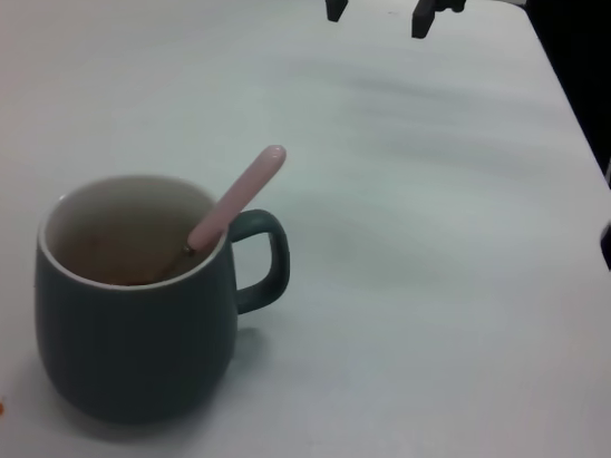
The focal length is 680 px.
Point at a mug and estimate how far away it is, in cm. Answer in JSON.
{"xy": [132, 353], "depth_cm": 27.0}
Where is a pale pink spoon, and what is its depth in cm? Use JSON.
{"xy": [268, 164], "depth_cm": 26.1}
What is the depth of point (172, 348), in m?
0.27
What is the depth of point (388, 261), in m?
0.40
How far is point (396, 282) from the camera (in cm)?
38.9
